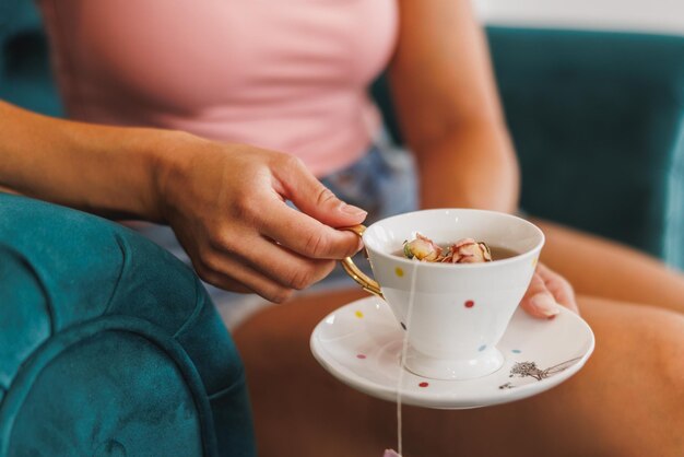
pixel [463, 84] / the white teacup at [451, 288] distance (meters): 0.387
camera range to the white saucer at [380, 346] (meters): 0.657
larger camera distance pixel [463, 84] or the white teacup: pixel [463, 84]
depth at pixel [282, 7] (meters): 0.855
